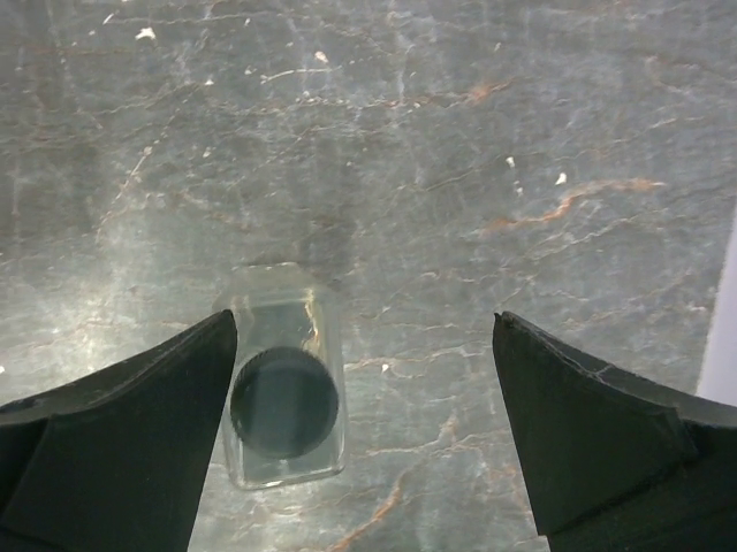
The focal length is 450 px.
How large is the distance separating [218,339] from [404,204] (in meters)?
0.224

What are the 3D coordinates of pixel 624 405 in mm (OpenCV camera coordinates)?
(44, 22, 76)

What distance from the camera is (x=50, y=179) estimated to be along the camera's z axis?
0.278 metres

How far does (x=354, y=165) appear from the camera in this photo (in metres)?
0.321

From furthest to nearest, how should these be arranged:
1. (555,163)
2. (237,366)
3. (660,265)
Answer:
(660,265), (555,163), (237,366)

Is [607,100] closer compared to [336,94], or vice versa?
[336,94]

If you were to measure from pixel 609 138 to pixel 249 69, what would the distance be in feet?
0.942

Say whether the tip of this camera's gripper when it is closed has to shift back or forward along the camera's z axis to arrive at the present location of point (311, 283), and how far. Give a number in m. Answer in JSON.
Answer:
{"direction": "forward", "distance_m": 0.173}

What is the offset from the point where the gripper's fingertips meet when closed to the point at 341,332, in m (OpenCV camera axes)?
(-0.018, 0.024, 0.182)

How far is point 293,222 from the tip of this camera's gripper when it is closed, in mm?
182

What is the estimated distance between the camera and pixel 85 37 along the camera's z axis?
275mm

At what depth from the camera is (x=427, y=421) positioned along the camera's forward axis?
35.4cm

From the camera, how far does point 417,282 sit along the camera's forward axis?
0.341 meters

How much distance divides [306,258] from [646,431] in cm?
26.8

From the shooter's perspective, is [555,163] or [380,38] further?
[555,163]

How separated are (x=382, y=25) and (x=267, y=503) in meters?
0.356

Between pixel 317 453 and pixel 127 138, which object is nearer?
pixel 317 453

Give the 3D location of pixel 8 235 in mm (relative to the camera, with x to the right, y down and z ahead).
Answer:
(-223, -26, 276)

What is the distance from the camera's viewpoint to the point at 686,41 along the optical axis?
37.4 centimetres

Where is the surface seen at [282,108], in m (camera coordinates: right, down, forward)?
(-0.059, -0.115, 0.306)

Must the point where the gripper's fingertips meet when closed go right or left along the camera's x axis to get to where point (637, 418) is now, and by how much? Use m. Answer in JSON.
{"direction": "right", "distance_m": 0.045}

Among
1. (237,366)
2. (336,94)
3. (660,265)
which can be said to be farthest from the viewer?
(660,265)

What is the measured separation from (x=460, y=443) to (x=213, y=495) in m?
0.192

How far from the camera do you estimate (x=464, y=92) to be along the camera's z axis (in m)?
0.334

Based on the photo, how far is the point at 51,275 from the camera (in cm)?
28.4

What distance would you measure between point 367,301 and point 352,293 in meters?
0.013

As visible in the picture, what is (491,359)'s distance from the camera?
0.362m
